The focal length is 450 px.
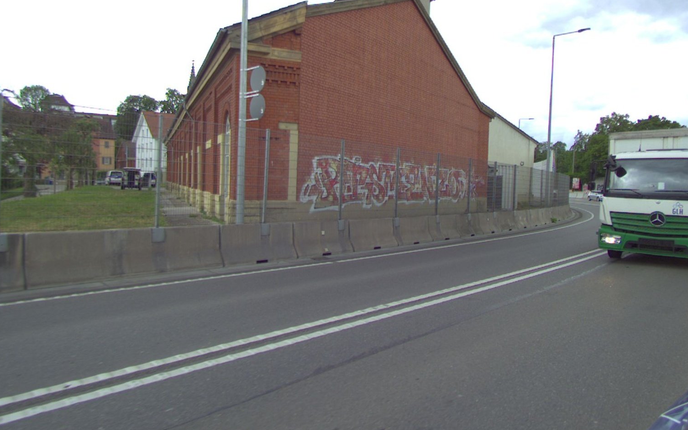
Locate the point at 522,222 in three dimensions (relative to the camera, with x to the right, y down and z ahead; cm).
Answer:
(832, 34, 2186)

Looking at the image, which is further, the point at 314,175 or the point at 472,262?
the point at 314,175

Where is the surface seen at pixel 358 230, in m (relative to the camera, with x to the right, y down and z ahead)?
(0.38, 0.40, 12.55)

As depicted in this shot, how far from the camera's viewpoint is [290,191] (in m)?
12.5

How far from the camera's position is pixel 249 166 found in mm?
11847

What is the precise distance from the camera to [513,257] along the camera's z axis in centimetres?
1145

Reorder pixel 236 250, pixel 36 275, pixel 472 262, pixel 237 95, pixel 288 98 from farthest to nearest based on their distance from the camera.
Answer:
pixel 288 98 → pixel 237 95 → pixel 472 262 → pixel 236 250 → pixel 36 275

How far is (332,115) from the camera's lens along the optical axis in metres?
13.7

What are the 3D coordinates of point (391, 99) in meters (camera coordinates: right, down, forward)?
(1.74, -4.03, 16.48)

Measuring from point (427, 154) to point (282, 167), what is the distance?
8396mm

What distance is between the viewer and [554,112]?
30.5m

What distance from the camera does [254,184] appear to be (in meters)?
11.9

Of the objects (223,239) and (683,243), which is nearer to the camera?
(223,239)

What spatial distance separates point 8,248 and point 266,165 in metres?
5.10

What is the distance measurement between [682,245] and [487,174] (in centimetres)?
1383

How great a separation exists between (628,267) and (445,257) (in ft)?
12.0

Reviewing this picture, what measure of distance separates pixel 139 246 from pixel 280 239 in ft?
10.9

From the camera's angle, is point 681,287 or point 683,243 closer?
point 681,287

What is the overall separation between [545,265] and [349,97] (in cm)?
759

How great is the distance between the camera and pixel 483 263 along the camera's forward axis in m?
10.4

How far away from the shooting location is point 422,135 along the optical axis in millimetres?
18478

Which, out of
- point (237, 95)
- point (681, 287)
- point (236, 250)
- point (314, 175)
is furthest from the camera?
point (314, 175)

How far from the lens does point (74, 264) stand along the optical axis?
7.32 meters
